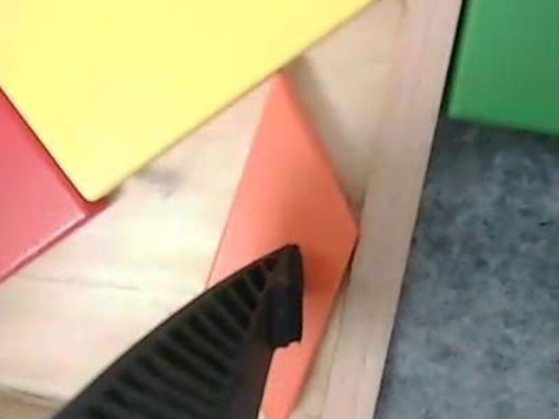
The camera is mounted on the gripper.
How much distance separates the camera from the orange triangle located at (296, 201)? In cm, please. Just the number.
13.5

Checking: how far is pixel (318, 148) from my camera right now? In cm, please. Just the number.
13.1

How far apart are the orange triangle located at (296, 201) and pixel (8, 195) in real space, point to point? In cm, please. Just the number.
6.2

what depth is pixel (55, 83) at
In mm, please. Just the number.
134

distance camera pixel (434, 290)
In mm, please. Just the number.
132

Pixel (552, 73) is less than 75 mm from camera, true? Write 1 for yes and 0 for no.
0

